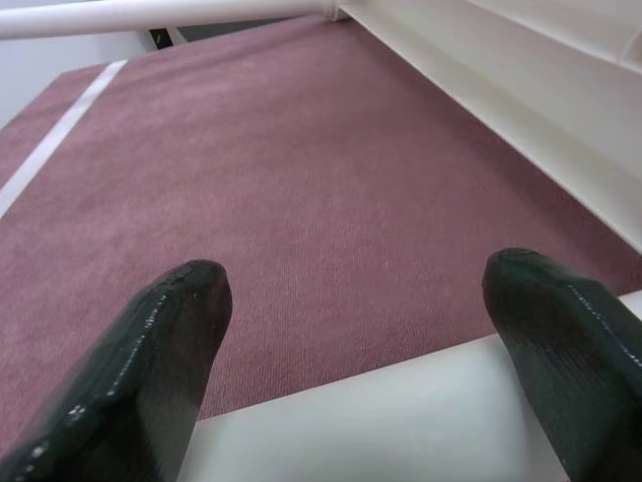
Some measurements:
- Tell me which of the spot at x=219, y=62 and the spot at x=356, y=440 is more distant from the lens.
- The spot at x=219, y=62 is the farther one.
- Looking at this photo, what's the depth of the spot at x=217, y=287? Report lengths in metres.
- It's roughly 0.10 m from the lens.
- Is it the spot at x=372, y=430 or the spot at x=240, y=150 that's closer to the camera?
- The spot at x=372, y=430 is closest.
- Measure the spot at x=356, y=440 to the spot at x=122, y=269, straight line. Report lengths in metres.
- About 0.22 m, straight-line.
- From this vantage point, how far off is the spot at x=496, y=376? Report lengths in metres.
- 0.09 m or so.
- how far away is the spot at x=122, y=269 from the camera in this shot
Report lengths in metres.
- Approximately 0.26 m.
